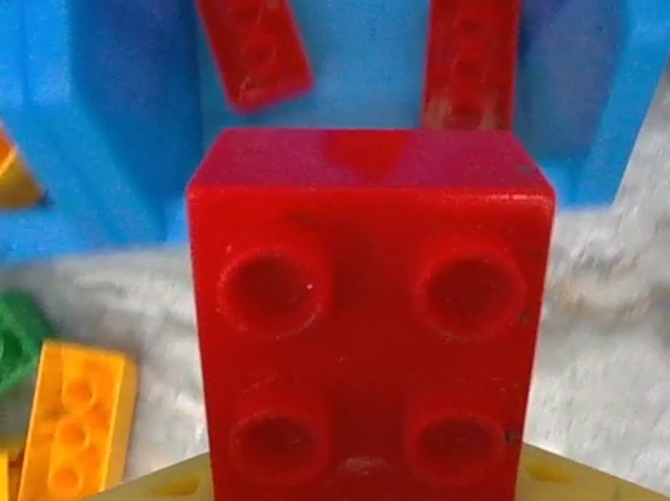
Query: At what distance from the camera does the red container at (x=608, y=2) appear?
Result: About 16.2 cm.
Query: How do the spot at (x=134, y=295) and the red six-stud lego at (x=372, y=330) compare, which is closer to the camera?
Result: The red six-stud lego at (x=372, y=330), I think.
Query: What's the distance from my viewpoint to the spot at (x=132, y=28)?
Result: The spot at (x=132, y=28) sits about 19.8 cm away.
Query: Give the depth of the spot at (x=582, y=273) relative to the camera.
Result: The camera is 25.9 cm from the spot at (x=582, y=273).
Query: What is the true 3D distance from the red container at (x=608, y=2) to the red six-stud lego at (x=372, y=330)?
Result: That's roughly 13.6 cm.
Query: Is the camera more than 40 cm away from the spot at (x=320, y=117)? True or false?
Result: False.
